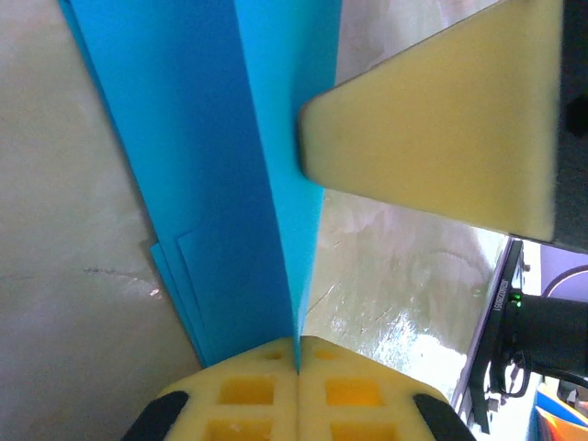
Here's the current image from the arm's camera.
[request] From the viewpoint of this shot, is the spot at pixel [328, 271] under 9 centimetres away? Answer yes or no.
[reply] No
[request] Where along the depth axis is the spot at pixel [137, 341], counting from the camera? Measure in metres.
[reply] About 0.069 metres
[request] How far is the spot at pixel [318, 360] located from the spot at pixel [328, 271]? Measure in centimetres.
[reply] About 4.4 centimetres
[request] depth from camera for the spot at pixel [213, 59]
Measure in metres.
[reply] About 0.062 metres
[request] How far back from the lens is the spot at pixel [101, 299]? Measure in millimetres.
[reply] About 63 millimetres
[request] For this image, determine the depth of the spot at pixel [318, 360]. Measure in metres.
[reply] About 0.077 metres
